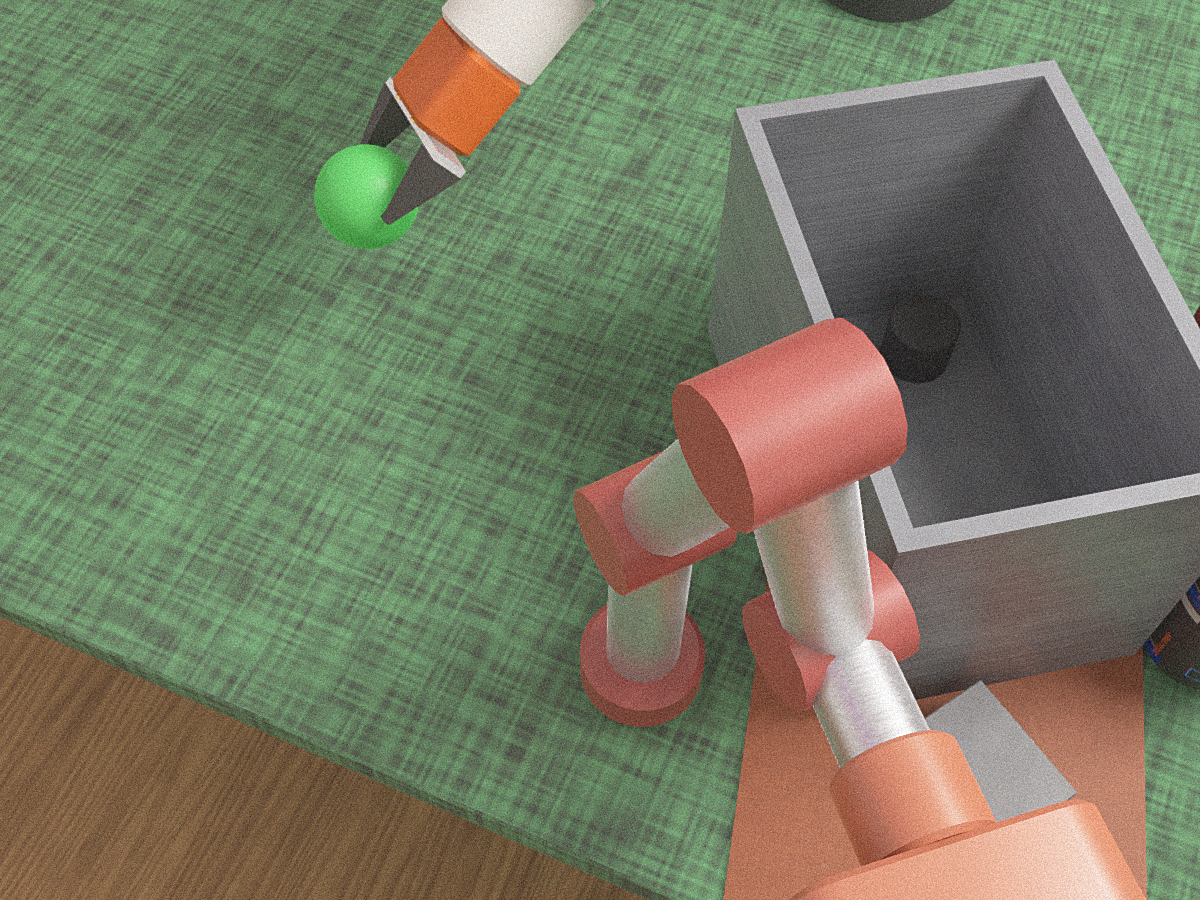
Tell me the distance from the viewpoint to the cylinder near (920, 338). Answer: 970 millimetres
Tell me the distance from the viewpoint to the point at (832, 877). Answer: 590 millimetres
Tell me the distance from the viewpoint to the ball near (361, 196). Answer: 888 millimetres
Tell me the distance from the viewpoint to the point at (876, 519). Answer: 710 millimetres
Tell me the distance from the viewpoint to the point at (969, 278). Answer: 1020 millimetres
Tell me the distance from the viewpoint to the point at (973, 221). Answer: 964 millimetres
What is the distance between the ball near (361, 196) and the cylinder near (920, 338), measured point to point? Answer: 385 millimetres
